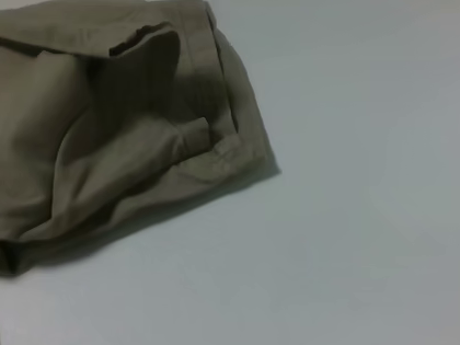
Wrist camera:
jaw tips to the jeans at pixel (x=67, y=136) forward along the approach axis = 36.1cm.
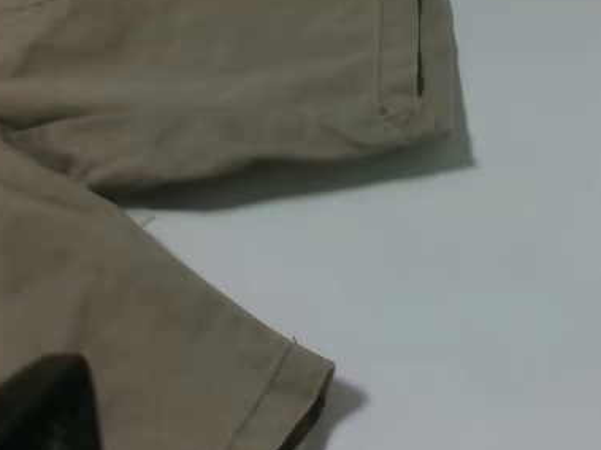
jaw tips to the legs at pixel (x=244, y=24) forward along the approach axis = 43.5cm.
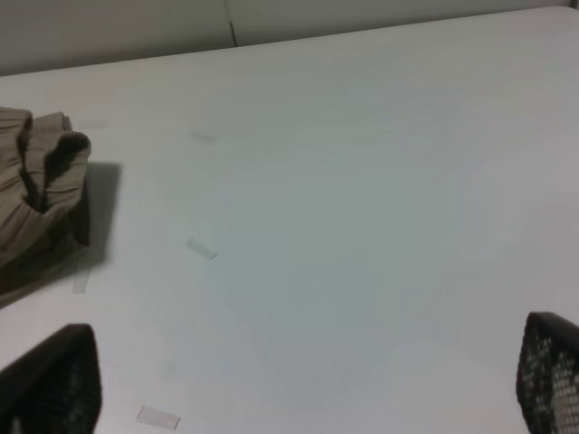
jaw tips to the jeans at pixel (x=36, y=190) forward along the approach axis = 33.8cm.
